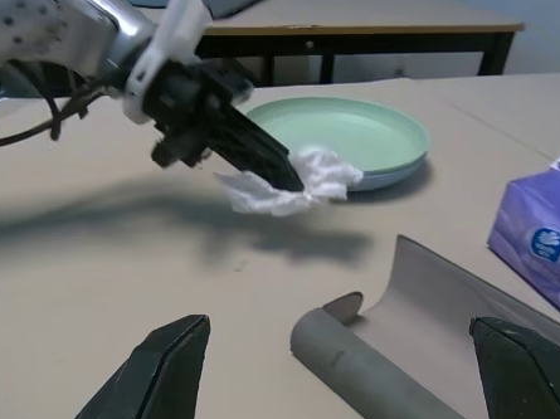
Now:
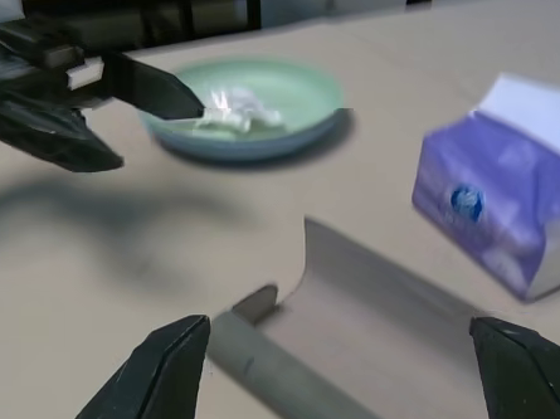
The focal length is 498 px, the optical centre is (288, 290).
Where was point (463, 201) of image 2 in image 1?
[546, 240]
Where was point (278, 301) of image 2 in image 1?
[361, 312]
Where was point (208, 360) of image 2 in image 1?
[294, 355]
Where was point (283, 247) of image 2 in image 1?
[366, 268]
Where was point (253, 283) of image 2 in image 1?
[341, 290]
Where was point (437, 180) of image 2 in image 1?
[517, 222]
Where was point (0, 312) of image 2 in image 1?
[107, 291]
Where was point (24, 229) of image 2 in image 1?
[130, 226]
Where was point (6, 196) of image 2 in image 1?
[116, 198]
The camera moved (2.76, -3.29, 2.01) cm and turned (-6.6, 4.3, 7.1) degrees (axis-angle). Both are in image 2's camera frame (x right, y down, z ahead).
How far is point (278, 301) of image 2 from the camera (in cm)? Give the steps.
In image 1: (361, 312)
Lens distortion: small
Without the rotation = (361, 312) rotated by (6.6, -4.3, -7.1) degrees = (322, 248)
Shift in y = 248 - 301 = -53 px
Pixels from centre = 248 - 290 = -42 px
Depth = (focal length * move down - pixels from centre * move ahead) / shift = (498 * (-3.29) - (-42) * 2.01) / (-53) = (-1638.42 - (-84.42)) / (-53) = -1554 / (-53) = 29.3 cm
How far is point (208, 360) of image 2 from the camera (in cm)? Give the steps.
In image 1: (294, 355)
Lens distortion: small
Without the rotation = (294, 355) rotated by (6.6, -4.3, -7.1) degrees = (261, 299)
Shift in y = 299 - 360 = -61 px
Pixels from centre = 299 - 290 = 9 px
Depth = (focal length * move down - pixels from centre * move ahead) / shift = (498 * (-3.29) - 9 * 2.01) / (-61) = (-1638.42 - 18.09) / (-61) = -1656.51 / (-61) = 27.2 cm
